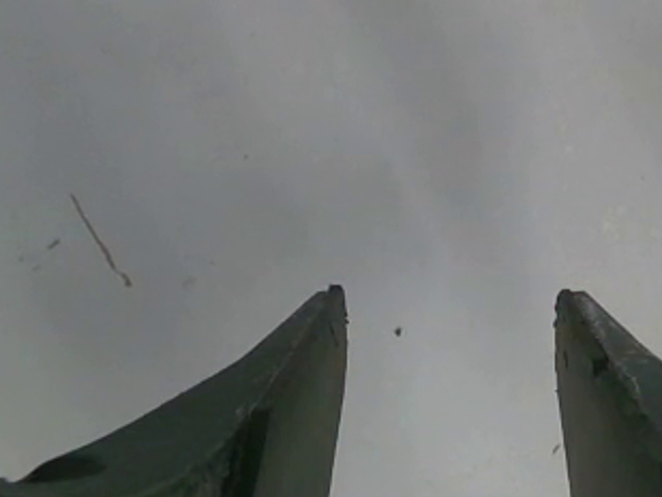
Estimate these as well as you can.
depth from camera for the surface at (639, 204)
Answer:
19.4cm
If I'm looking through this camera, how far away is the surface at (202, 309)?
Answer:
21.2cm
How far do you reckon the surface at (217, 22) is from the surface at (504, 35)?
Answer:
6.6cm
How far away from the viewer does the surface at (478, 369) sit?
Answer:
20.9cm
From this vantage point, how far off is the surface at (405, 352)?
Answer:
21.0cm
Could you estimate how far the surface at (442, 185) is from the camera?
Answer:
19.8cm
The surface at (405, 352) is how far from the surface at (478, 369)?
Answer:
1.9cm
